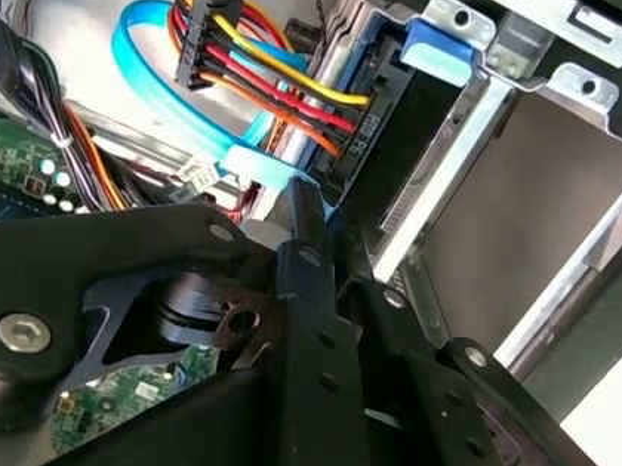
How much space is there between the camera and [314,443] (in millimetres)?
70

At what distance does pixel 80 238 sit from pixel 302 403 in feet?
0.140

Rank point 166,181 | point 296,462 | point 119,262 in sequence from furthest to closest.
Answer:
point 166,181
point 119,262
point 296,462

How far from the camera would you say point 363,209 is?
167mm

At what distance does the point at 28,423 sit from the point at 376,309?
6.9 centimetres

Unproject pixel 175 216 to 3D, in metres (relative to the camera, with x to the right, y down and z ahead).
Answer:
(-0.025, -0.003, 0.108)

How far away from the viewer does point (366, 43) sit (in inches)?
6.30

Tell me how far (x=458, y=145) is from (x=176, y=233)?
8.6cm

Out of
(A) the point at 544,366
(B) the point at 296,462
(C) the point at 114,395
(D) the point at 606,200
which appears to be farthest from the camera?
(C) the point at 114,395

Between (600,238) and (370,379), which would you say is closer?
(370,379)

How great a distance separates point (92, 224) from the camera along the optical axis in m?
0.094

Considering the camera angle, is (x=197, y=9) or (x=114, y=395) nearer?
(x=197, y=9)

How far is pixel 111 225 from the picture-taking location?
0.315 ft

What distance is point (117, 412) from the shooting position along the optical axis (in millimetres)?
374

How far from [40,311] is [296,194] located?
3.23 inches

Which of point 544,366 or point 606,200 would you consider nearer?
point 544,366

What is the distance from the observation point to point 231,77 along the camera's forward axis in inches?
5.97

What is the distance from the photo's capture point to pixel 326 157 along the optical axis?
163 mm

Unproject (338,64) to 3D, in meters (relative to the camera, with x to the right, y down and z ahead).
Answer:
(0.007, -0.044, 0.156)

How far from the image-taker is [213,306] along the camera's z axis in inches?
4.23

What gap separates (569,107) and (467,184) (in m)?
0.140

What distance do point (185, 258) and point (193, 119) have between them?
0.071 meters

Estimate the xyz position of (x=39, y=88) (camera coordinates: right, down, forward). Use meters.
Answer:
(-0.107, -0.057, 0.227)
